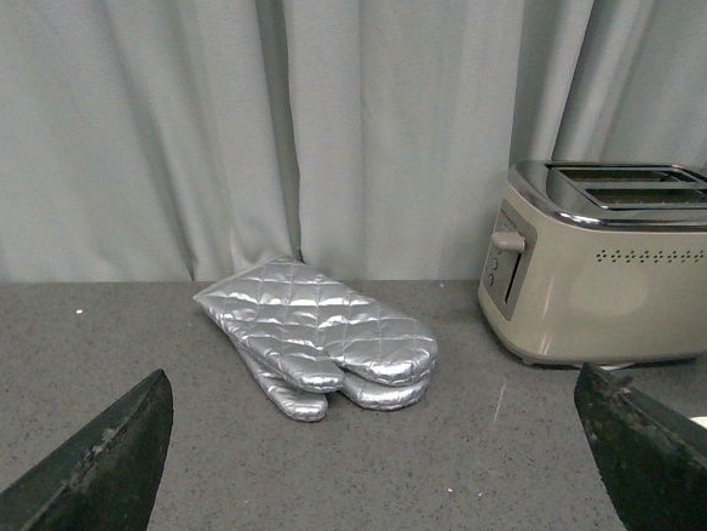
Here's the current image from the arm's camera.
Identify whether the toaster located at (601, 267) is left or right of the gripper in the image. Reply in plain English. Pretty sure it's right.
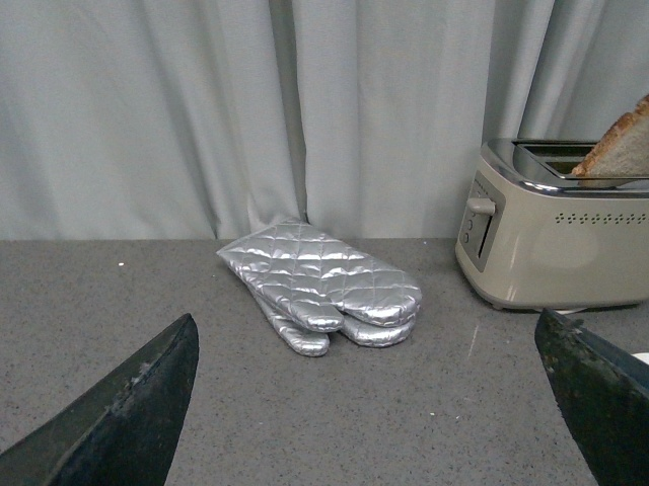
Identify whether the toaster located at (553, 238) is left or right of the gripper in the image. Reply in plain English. Pretty sure it's right.
